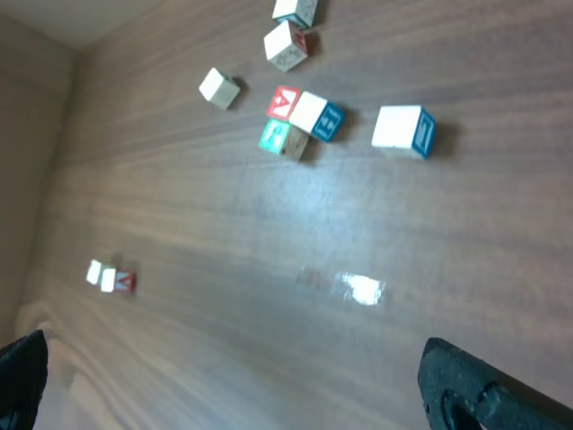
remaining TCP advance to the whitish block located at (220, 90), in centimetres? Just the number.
38.6
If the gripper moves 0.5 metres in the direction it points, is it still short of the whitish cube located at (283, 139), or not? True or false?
False.
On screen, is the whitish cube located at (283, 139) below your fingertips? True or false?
False.
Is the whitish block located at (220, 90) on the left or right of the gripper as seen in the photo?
left
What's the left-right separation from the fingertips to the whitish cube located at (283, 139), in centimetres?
right 4.3
